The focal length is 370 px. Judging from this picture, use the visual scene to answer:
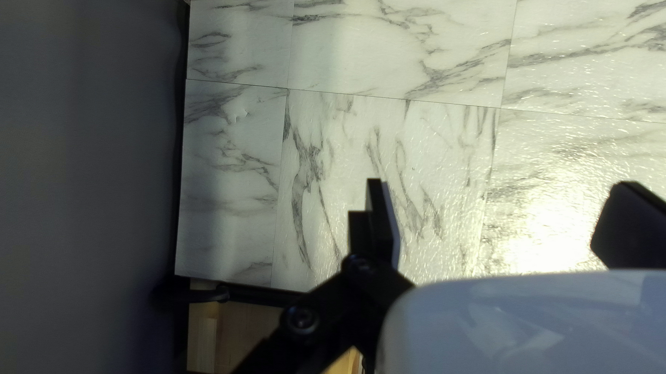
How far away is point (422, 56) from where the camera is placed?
0.532 meters

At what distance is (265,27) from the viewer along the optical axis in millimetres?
548

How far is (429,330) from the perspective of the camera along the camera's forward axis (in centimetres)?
6.8

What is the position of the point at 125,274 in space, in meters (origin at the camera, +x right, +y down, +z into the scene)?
(-0.287, 0.108, 0.515)

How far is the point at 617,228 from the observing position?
0.135 meters

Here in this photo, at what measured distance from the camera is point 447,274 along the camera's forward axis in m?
0.565

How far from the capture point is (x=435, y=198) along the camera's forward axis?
21.79 inches

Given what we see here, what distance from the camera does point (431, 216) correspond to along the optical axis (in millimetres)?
557

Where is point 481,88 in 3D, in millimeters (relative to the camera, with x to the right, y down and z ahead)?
(208, -152, 529)

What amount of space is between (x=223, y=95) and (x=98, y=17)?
0.184m

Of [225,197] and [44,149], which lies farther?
[225,197]

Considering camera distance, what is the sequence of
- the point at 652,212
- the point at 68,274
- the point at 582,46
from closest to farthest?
the point at 652,212
the point at 68,274
the point at 582,46

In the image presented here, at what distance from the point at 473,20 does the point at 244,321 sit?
57.0cm

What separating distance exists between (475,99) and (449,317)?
52.1cm

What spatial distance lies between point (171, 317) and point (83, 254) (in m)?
0.230

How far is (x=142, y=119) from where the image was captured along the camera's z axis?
0.503 m

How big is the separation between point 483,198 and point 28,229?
21.59 inches

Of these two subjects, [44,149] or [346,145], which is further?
[346,145]

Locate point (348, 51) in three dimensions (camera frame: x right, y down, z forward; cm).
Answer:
(2.0, -21.0, 54.1)

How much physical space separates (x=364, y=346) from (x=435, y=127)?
1.571 ft

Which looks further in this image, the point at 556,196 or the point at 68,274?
the point at 556,196

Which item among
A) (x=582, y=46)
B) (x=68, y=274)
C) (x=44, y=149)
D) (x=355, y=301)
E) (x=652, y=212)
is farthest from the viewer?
(x=582, y=46)

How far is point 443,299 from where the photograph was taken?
72 mm
